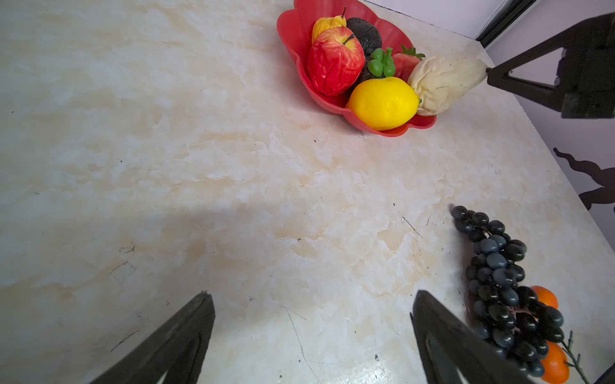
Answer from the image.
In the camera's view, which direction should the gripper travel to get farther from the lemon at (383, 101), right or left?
Left.
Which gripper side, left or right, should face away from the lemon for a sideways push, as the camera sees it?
Left.
